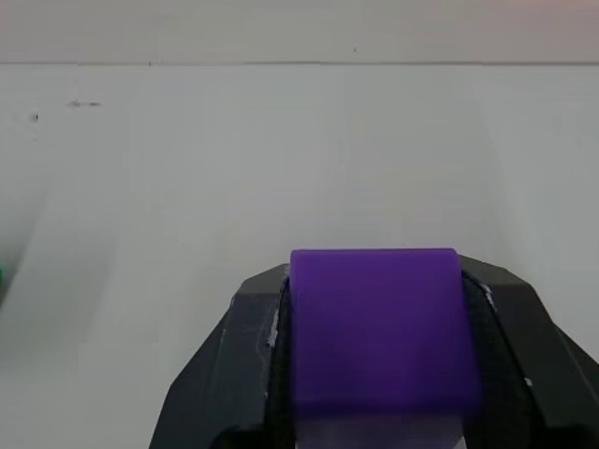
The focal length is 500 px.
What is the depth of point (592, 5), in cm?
20.0
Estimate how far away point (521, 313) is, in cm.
7.0
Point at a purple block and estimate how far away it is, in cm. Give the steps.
Position in the image: (378, 344)
Edges: (291, 352), (471, 348)
Size in the image = √((471 - 291)² + (352 - 348)²) = 180 px
Physical size ≈ 2.7 cm
Depth = focal length × physical size / size in the image = 500 × 2.7 / 180 = 7.5 cm
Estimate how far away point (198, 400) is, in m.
0.06
